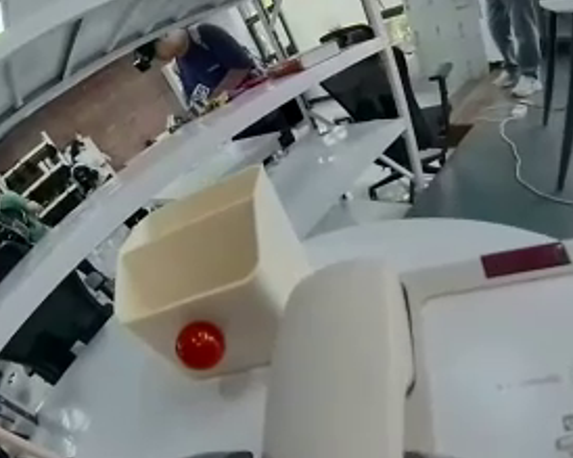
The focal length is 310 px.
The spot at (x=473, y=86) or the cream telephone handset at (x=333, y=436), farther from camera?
spot at (x=473, y=86)

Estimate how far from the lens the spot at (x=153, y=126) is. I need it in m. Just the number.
5.91

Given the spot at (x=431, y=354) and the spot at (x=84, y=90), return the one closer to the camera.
spot at (x=431, y=354)

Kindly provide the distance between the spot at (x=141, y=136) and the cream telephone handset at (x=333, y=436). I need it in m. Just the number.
6.58

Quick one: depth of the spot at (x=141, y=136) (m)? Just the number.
5.79

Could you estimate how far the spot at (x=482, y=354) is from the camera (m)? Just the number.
0.10

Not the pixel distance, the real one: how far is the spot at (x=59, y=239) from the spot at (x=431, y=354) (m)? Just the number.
0.90

